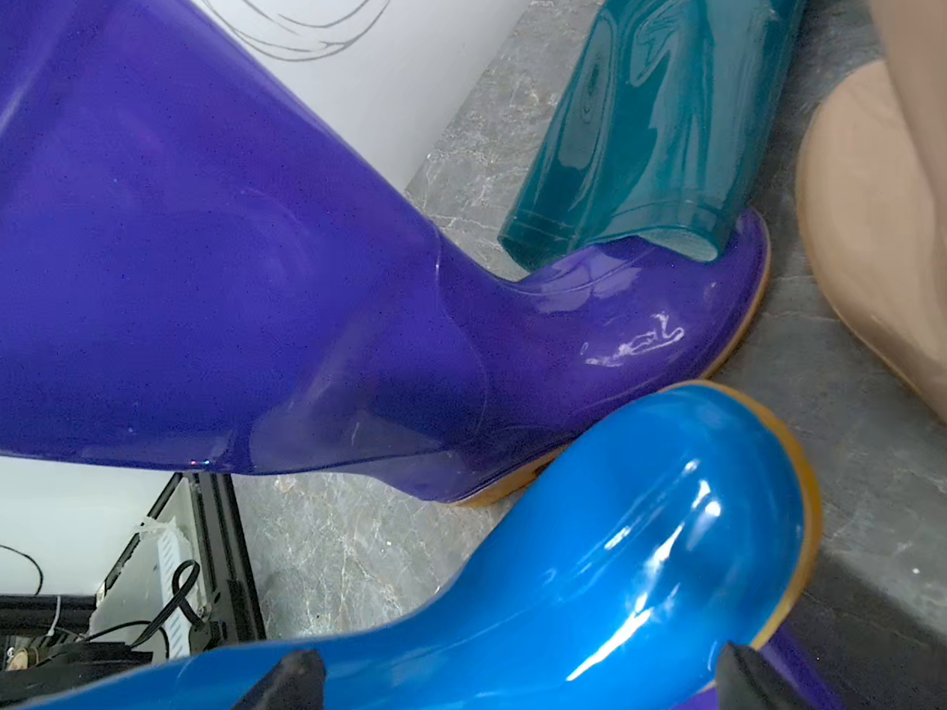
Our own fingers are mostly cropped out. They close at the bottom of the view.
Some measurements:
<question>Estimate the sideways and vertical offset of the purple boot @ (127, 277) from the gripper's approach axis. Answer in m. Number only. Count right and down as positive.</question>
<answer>[-0.109, -0.051]</answer>
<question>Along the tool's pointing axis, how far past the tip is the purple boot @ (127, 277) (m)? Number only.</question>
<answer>0.072</answer>
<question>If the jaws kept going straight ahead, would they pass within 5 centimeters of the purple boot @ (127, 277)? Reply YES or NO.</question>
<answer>NO</answer>
